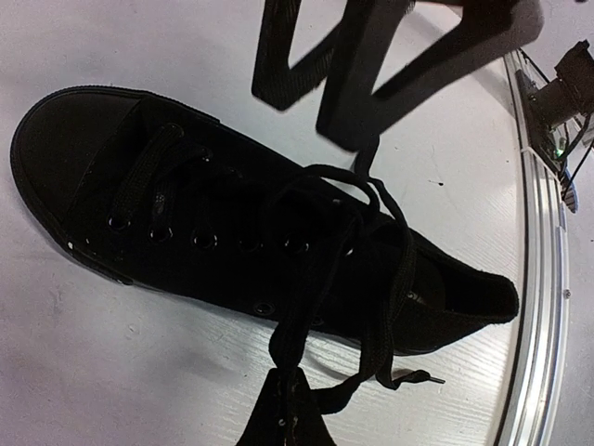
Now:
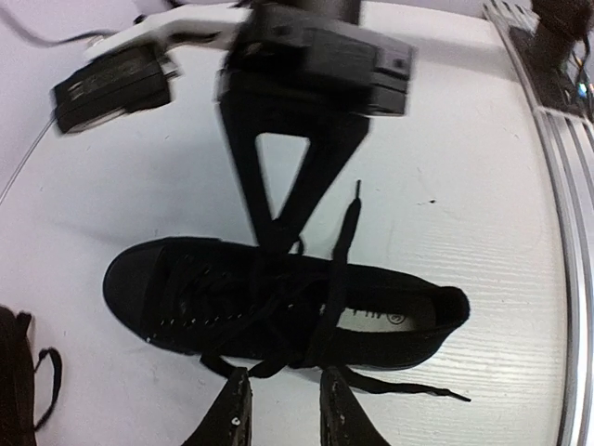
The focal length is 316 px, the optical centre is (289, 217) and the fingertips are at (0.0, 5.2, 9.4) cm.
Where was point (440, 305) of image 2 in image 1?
[466, 291]
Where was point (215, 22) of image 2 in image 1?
out of view
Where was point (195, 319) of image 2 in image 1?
[172, 230]
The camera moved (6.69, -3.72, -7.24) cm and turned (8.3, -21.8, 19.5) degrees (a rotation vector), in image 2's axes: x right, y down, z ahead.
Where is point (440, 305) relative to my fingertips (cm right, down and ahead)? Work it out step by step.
Match in image 1: (466, 291)
Lens distortion: significant, but it mostly cancels in the depth
Corrected for the turn = (466, 291) rotated by (-8.3, 21.8, -19.5) degrees = (727, 262)
Shift in x = 727 - 440 = 287 px
Pixels from centre = 727 - 289 = 438 px
Depth = (focal length * move right - pixels from centre * move ahead) / shift = (316 * 6.69 - 438 * (-7.24)) / 287 = (2114.04 - (-3171.12)) / 287 = 5285.16 / 287 = 18.4 cm
Right of the camera ~ 9.8 cm
Down from the camera ~ 5.7 cm
From the fingertips = (right, down, depth) - fingertips = (9.8, 5.7, 18.4) - (0.0, 5.2, 9.4) = (9.8, 0.5, 9.0) cm
Is that point where the fingertips would close? no
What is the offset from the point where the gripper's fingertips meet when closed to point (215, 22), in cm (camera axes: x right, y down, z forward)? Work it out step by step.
Match in image 1: out of view, so can't triangulate
Depth by eye ~ 10.4 cm
Right of the camera ~ -2.8 cm
Down from the camera ~ -7.5 cm
From the fingertips = (right, down, depth) - fingertips = (-2.8, -7.5, 10.4) - (0.0, 5.2, 9.4) = (-2.8, -12.7, 1.0) cm
Is that point where the fingertips would close? no
